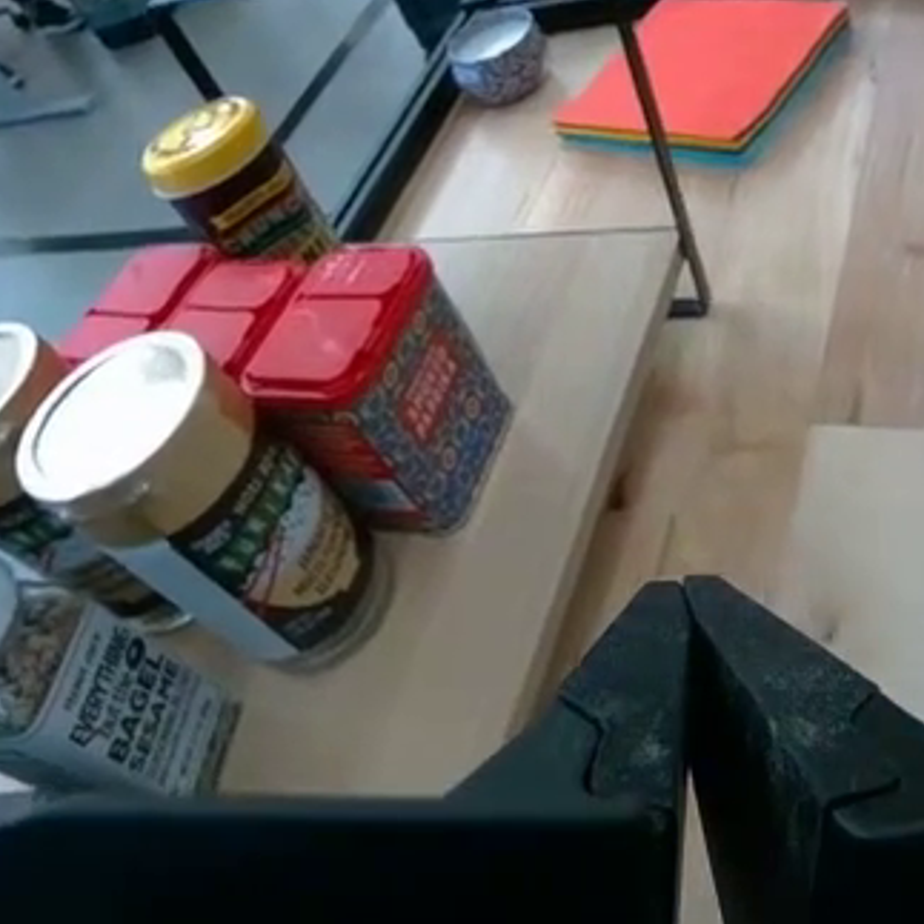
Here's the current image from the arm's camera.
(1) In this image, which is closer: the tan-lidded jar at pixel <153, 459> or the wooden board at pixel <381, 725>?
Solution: tan-lidded jar
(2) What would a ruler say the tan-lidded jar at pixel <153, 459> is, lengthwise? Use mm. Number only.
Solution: 118
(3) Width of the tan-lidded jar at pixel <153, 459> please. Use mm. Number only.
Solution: 53
